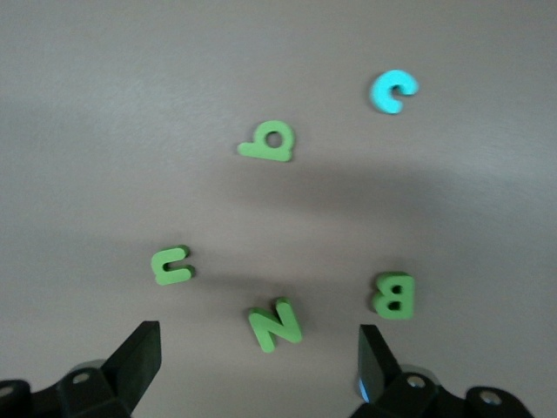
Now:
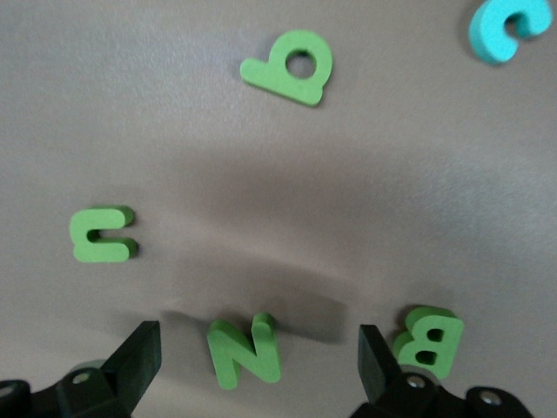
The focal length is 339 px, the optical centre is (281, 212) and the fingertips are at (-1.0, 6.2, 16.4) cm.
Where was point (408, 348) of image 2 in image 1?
[381, 301]
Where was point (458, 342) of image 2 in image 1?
[413, 292]
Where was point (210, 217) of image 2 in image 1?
[236, 242]
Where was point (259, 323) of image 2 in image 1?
[281, 304]
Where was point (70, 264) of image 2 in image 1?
[153, 288]
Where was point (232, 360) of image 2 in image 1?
[268, 332]
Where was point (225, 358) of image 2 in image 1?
[263, 331]
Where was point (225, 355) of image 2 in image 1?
[262, 329]
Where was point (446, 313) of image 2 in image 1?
[400, 273]
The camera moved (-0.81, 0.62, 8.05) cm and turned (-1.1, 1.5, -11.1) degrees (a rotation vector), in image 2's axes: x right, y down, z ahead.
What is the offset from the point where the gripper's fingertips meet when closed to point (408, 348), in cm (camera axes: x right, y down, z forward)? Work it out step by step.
Match in image 1: (381, 301)
Lens distortion: small
Corrected for the turn = (381, 301) rotated by (1.1, -1.5, 11.1) degrees = (353, 310)
Disparity in x = 353 - 408 = -55 px
Pixels from centre = 353 - 281 = 72 px
Depth = (focal length × move right - pixels from centre × move ahead) / disparity = (339 × (-0.81) - 72 × 8.05) / (-55) = (-274.59 - 579.6) / (-55) = -854.19 / (-55) = 15.5 cm
Right of the camera = (x - centre x) × depth / focal length = (408 - 281) × 15.5 / 339 = 5.8 cm
Down from the camera = (y - centre y) × depth / focal length = (348 - 212) × 15.5 / 339 = 6.2 cm
Offset = (right, down, depth) - fingertips = (5.8, 6.2, 15.5) - (-1.0, 6.2, 16.4) = (6.8, 0.0, -0.9) cm
Between the fingers? no
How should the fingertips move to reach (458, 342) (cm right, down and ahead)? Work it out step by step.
Match in image 1: (413, 292)
Lens distortion: small
Corrected for the turn = (413, 292) rotated by (1.1, -1.5, 11.1) degrees = (385, 307)
Disparity in x = 385 - 458 = -73 px
Pixels from centre = 385 - 281 = 104 px
Depth = (focal length × move right - pixels from centre × move ahead) / disparity = (339 × (-0.81) - 104 × 8.05) / (-73) = (-274.59 - 837.2) / (-73) = -1111.79 / (-73) = 15.2 cm
Right of the camera = (x - centre x) × depth / focal length = (458 - 281) × 15.2 / 339 = 7.9 cm
Down from the camera = (y - centre y) × depth / focal length = (342 - 212) × 15.2 / 339 = 5.8 cm
Offset = (right, down, depth) - fingertips = (7.9, 5.8, 15.2) - (-1.0, 6.2, 16.4) = (8.9, -0.4, -1.2) cm
Between the fingers? no
